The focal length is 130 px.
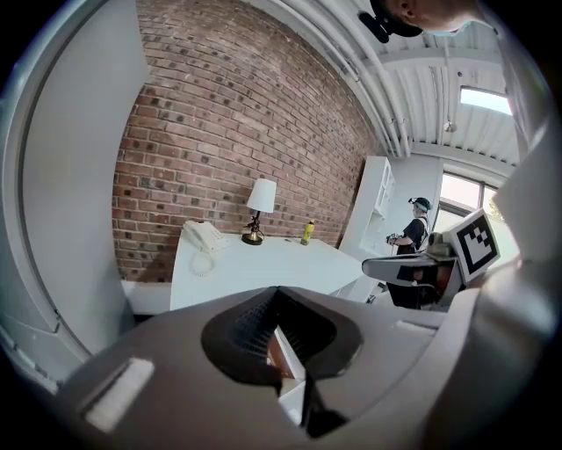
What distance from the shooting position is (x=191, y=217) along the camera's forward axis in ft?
2.197

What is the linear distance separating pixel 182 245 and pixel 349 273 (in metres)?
0.934

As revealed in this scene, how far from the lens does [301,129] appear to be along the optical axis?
88.5 centimetres

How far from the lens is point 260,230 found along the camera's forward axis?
976 mm

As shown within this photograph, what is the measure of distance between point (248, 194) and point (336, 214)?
3.789ft

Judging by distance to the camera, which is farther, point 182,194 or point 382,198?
point 382,198

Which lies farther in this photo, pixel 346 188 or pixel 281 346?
pixel 346 188

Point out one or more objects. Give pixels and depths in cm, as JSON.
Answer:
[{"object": "desk", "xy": [263, 264], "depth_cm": 60.0}]

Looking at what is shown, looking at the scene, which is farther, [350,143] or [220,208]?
[350,143]

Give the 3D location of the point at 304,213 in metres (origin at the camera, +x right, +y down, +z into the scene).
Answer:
(0.229, -0.099, 1.189)

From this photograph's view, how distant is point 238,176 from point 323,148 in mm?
830

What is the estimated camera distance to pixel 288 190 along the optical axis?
1000 millimetres

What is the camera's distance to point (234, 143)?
26.38 inches

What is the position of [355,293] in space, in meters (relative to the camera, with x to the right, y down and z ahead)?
(0.953, 0.881, 1.407)

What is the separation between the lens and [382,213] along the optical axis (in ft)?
6.052

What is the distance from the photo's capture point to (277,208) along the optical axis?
99.7cm

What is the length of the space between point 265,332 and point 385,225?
3099 mm

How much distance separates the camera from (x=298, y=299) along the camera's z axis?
0.084 meters
